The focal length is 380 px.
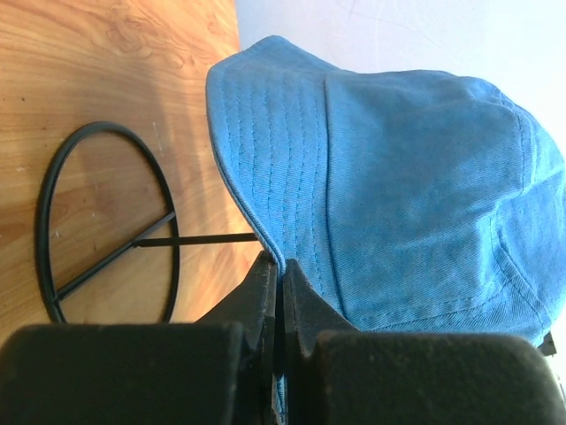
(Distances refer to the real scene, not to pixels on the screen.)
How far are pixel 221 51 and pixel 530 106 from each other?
55.3cm

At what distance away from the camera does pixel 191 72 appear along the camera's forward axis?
377mm

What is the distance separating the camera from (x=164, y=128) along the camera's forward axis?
300 mm

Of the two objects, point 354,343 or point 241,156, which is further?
point 241,156

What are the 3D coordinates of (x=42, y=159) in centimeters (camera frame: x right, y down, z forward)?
(-10.7, -2.3, 16.8)

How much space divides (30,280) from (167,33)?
248mm

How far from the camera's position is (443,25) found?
2.190ft

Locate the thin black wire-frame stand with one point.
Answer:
[108, 221]

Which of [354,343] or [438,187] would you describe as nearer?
[354,343]

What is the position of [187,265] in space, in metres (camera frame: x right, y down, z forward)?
(-0.080, 0.044, 0.322)

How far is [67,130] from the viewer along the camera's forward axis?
186mm

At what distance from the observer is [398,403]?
0.03 m

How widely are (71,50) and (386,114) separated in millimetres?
162

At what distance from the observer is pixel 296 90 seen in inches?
6.33

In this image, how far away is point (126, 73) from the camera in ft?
0.82

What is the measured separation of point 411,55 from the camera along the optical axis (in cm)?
68.4

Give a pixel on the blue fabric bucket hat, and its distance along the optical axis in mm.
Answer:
(413, 195), 157 mm

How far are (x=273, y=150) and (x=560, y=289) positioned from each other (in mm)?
142

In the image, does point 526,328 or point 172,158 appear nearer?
point 526,328
